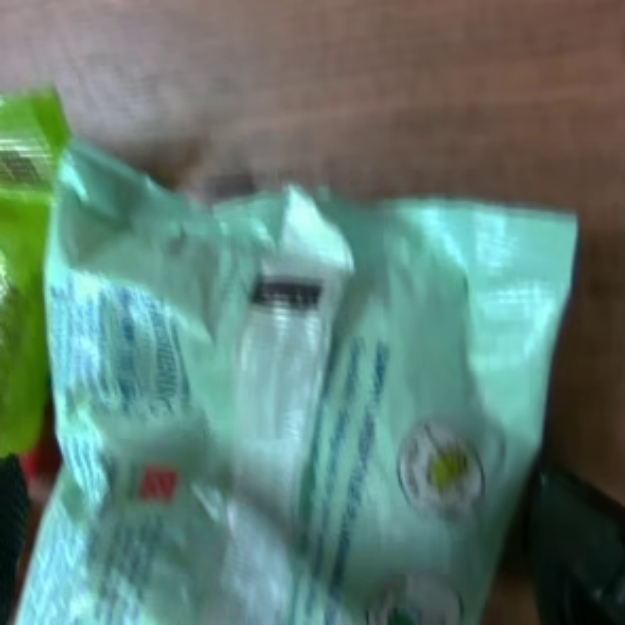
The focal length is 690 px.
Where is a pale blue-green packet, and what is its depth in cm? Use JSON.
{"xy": [304, 337], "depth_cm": 9.5}
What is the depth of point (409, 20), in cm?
11.5
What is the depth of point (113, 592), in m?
0.100
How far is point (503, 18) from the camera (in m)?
0.108
